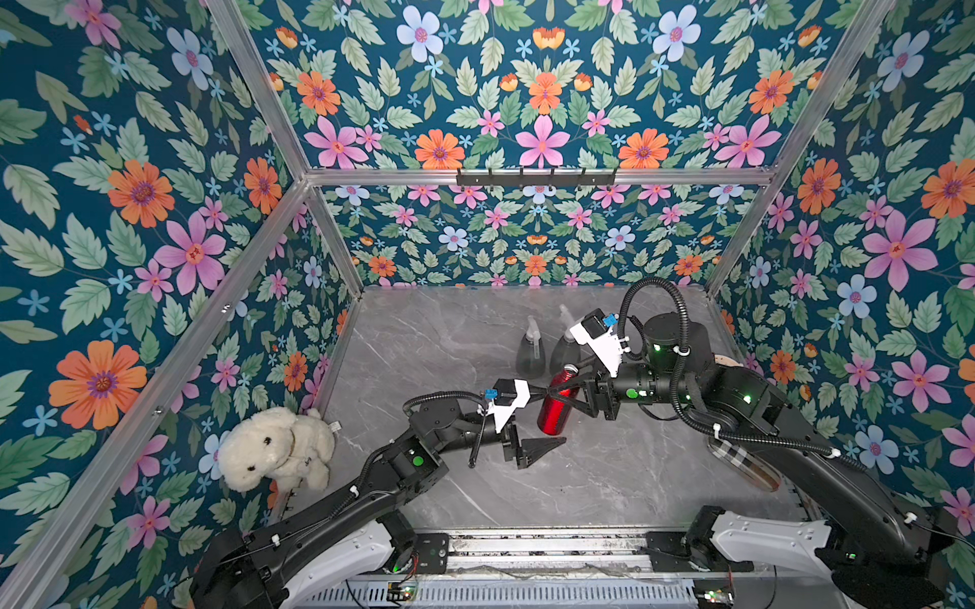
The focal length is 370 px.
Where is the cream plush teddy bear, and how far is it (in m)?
(272, 444), 0.735 m
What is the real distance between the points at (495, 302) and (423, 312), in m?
0.231
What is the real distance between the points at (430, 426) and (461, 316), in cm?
66.2
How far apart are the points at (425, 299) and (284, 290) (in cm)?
40.6
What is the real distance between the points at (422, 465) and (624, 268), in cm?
90.8
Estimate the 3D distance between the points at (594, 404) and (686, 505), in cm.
49.0
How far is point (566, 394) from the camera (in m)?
0.574
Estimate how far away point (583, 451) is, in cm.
89.7
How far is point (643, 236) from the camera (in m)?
1.115
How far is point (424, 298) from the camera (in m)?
1.211
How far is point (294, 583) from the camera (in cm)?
48.4
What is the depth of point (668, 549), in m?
0.749
